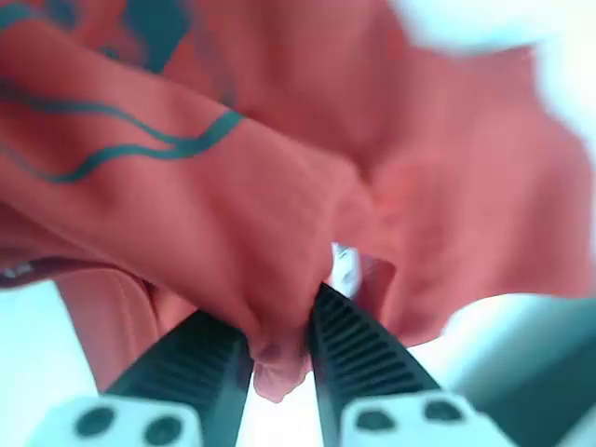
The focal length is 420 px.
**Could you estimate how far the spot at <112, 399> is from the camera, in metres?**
Approximately 0.075 m.

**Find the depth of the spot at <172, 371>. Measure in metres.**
Looks like 0.088 m.

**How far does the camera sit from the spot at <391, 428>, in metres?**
Close to 0.072 m.

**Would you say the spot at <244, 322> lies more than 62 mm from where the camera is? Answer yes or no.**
yes

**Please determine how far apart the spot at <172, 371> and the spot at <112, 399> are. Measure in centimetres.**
Best guess: 1.4 cm.

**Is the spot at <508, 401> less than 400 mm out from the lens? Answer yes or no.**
yes

